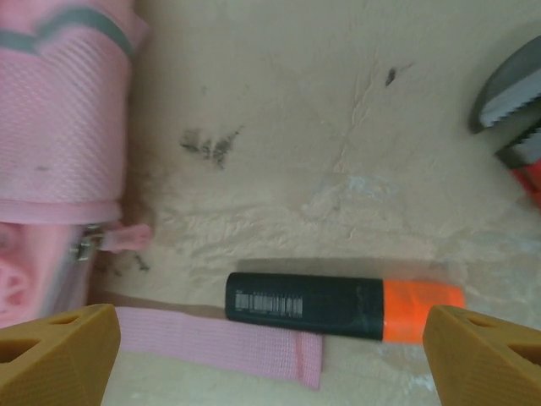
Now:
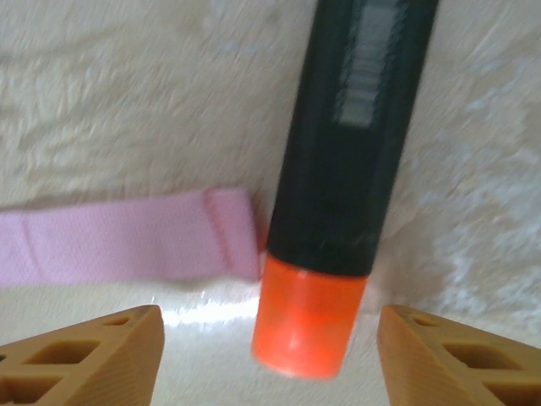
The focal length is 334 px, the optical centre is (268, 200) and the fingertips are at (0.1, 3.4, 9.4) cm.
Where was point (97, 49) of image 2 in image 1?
[246, 212]
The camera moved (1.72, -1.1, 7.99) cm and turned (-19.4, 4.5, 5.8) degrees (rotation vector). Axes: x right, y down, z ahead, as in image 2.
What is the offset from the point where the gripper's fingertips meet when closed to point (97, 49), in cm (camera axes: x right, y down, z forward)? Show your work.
Same point in image 1: (246, 212)
Lens distortion: small
Without the rotation = (246, 212) rotated by (19.4, -4.5, -5.8) degrees = (213, 99)
Shift in x = 213 - 97 = 116 px
Pixels from centre = 213 - 268 = -55 px
Depth = (focal length × move right - pixels from centre × move ahead) / shift = (334 × 1.72 - (-55) × 7.99) / 116 = (574.48 - (-439.45)) / 116 = 1013.93 / 116 = 8.7 cm
Right of the camera = (x - centre x) × depth / focal length = (97 - 268) × 8.7 / 334 = -4.5 cm
Down from the camera = (y - centre y) × depth / focal length = (49 - 200) × 8.7 / 334 = -3.9 cm
Offset = (right, down, depth) - fingertips = (-4.5, -3.9, 8.7) - (0.1, 3.4, 9.4) = (-4.6, -7.3, -0.7) cm
Would closing now pinch that exact spot? no
